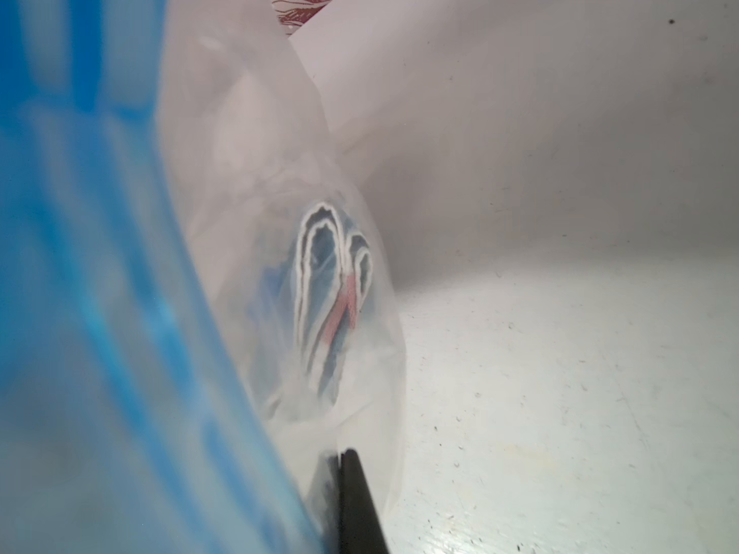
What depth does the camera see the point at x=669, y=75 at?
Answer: Maybe 0.209 meters.
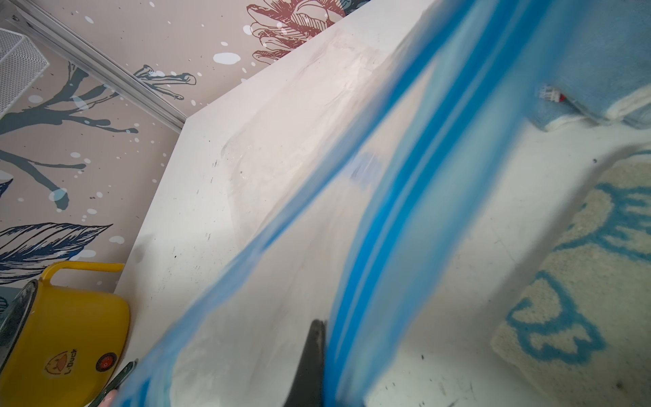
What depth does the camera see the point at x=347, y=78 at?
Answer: Maybe 0.334 meters.
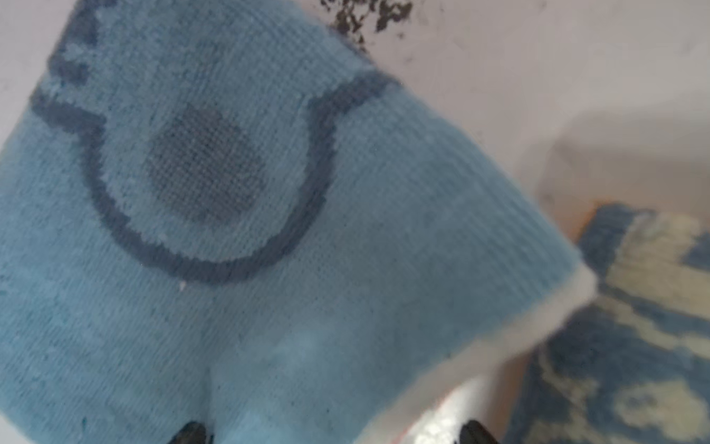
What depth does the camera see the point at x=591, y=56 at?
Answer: Maybe 0.098 meters.
